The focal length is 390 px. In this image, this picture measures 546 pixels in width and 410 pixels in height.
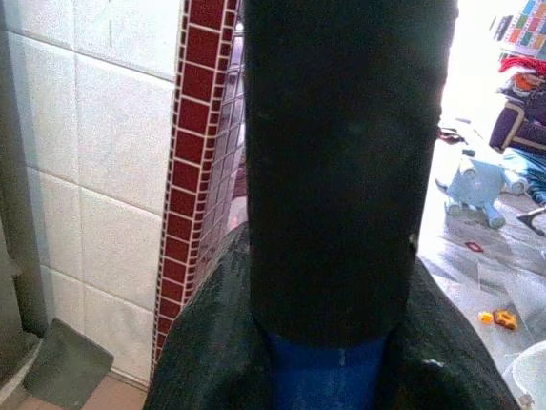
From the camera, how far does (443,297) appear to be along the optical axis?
6.8 centimetres

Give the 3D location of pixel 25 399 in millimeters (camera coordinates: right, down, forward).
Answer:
(-549, 433, 859)

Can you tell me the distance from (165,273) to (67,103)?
0.337 m

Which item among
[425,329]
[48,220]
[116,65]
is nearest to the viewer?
[425,329]

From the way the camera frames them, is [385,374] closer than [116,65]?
Yes

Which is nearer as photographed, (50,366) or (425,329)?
(425,329)

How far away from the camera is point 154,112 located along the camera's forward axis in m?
0.592

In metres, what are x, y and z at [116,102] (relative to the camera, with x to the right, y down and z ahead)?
(-0.244, -0.160, 0.609)

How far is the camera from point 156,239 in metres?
0.708

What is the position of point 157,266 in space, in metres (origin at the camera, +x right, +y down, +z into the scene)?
(-0.219, 0.117, 0.737)

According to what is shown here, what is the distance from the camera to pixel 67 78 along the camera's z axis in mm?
620

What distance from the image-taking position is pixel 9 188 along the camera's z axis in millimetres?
770

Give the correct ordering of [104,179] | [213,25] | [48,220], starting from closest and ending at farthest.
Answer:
[213,25] → [104,179] → [48,220]

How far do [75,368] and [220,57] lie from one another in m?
0.800

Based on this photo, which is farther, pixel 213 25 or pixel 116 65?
pixel 116 65

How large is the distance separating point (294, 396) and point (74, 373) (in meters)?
1.026

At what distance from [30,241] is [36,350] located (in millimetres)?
259

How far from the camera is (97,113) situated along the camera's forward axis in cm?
63.0

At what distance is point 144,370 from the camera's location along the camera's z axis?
2.967 ft

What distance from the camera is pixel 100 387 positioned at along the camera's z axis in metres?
0.910

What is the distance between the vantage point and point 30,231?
814mm

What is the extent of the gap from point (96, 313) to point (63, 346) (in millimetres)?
142

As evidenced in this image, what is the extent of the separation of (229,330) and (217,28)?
511 millimetres
